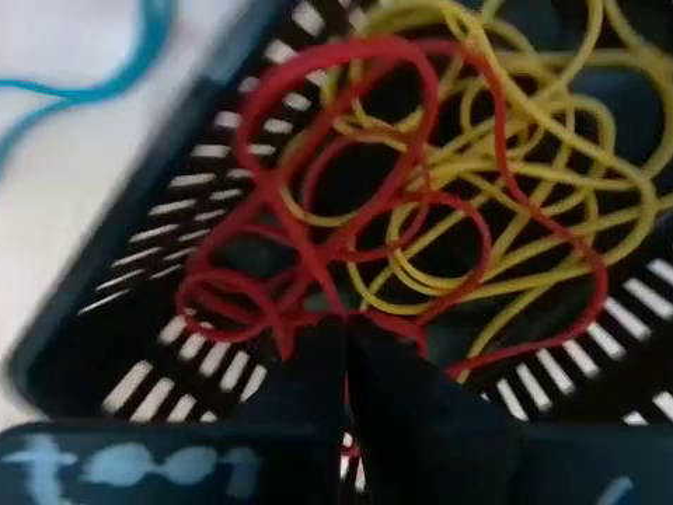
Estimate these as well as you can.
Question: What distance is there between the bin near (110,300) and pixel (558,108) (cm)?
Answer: ~10.5 centimetres

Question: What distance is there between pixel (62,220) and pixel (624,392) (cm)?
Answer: ~15.4 centimetres

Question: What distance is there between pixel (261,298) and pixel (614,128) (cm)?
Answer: ~9.5 centimetres

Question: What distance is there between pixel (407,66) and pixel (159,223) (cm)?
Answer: ~6.6 centimetres

